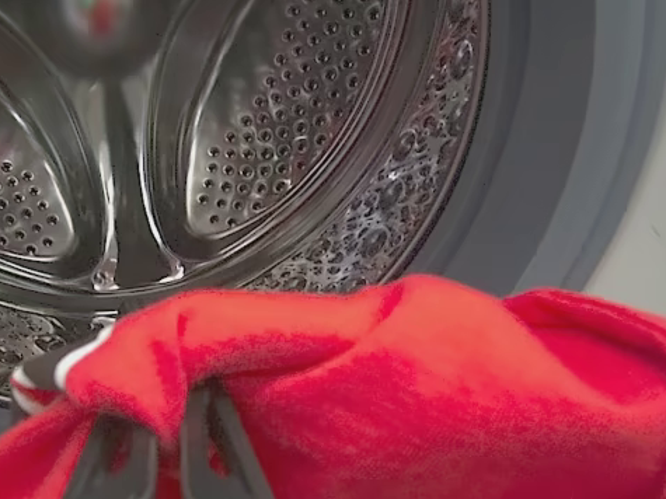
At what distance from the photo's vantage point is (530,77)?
0.240m

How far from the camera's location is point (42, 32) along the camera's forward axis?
1.534 feet

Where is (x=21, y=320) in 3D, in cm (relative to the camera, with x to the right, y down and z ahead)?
(-25.1, 5.6, 52.3)

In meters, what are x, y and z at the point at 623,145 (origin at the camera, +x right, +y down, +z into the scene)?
(0.089, -0.032, 0.243)

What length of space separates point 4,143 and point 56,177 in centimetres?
4.7

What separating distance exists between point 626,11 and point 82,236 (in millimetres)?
442

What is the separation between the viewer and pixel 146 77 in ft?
1.656

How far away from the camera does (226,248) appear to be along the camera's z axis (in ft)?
1.951

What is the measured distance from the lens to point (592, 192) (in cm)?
24.6

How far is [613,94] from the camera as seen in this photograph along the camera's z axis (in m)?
0.231

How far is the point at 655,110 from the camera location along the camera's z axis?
0.791 feet

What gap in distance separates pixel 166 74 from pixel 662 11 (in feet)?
1.188

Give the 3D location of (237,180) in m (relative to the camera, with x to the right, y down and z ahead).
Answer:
(-0.079, -0.058, 0.577)

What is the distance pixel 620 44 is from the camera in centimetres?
22.3

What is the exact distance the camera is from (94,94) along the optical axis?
49.8 cm
